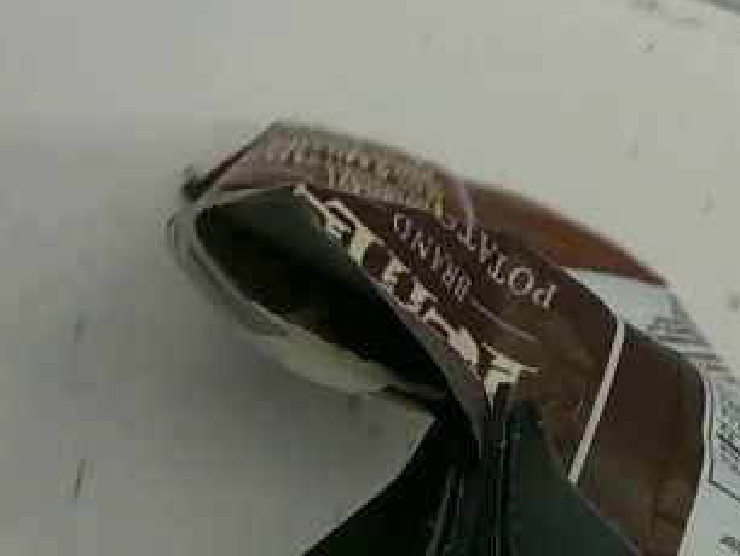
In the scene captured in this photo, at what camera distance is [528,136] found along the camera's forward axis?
1.317ft

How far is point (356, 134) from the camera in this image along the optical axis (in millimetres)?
378

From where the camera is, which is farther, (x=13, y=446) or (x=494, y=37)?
(x=494, y=37)

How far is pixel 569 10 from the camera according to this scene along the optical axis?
430mm

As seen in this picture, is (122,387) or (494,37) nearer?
(122,387)

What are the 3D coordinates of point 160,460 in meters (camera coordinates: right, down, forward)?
(-0.067, 0.060, 0.321)

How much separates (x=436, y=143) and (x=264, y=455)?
143mm

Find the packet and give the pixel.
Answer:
(571, 366)

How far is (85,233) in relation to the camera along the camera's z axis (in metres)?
0.338

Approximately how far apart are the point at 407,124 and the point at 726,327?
166 millimetres

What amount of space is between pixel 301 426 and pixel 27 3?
0.177m

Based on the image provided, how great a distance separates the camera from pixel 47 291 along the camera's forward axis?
0.328 m

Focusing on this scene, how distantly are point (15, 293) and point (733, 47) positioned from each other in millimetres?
344

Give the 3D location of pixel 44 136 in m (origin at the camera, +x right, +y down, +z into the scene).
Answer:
(-0.108, -0.048, 0.344)

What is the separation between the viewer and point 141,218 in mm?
344

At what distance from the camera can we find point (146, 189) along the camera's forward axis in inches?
13.71

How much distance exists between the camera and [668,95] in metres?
0.432
